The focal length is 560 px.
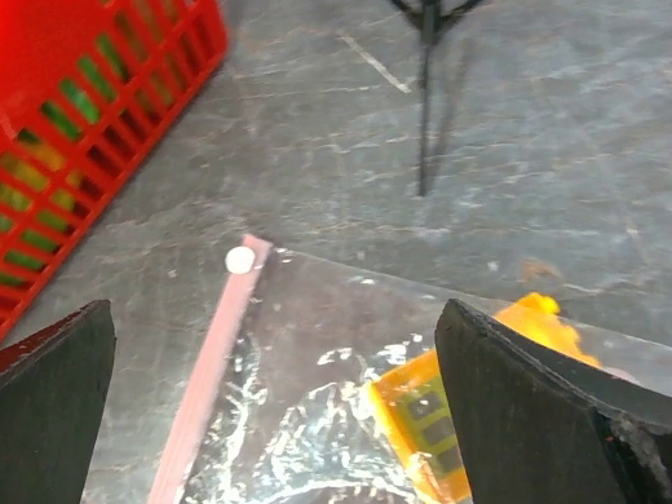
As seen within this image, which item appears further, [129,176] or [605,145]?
[129,176]

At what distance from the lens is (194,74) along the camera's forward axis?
363 mm

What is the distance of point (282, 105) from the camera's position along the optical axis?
1.203 ft

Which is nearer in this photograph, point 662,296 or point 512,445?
point 512,445

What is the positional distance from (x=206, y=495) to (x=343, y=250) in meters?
0.16

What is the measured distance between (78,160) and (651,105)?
32.6 cm

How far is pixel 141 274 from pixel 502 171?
22.8cm

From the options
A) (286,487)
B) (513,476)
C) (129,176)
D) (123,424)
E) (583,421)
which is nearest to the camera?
(583,421)

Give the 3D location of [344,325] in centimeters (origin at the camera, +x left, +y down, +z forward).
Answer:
(-0.4, 4.1, 31.8)

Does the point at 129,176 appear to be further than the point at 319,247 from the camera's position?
Yes

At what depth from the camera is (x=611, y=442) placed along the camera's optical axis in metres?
0.07

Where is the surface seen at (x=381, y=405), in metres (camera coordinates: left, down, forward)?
(-0.022, 0.077, 0.285)

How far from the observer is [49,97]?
26.0 centimetres

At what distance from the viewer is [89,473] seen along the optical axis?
31.4cm

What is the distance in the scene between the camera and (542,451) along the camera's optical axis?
9.3 centimetres

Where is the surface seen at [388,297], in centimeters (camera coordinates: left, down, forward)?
(-2.8, 2.6, 31.9)

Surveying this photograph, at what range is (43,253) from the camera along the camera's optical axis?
1.067 ft

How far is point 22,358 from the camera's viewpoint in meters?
0.10

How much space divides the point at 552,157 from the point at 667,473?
0.948ft

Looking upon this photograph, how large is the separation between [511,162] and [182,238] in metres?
0.20

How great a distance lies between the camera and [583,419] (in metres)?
0.08

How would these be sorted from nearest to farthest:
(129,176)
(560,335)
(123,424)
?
1. (560,335)
2. (123,424)
3. (129,176)

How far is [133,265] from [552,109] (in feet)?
0.89
